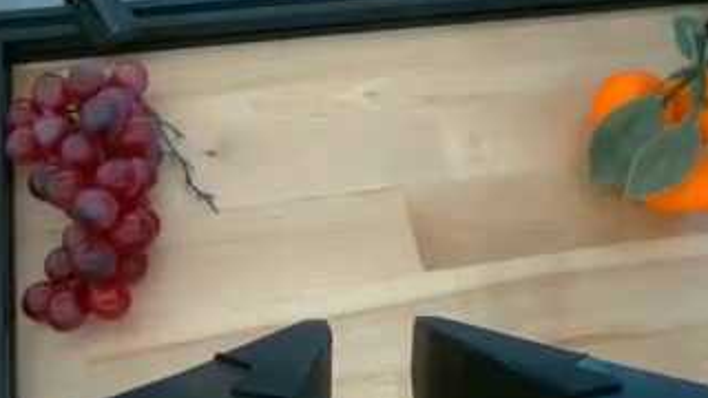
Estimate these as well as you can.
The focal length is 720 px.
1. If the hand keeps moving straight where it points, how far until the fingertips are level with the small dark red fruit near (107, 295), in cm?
It's 17.4 centimetres.
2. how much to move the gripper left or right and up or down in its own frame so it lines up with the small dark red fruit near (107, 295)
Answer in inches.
Move the gripper 3.5 inches to the left and 2.7 inches down.
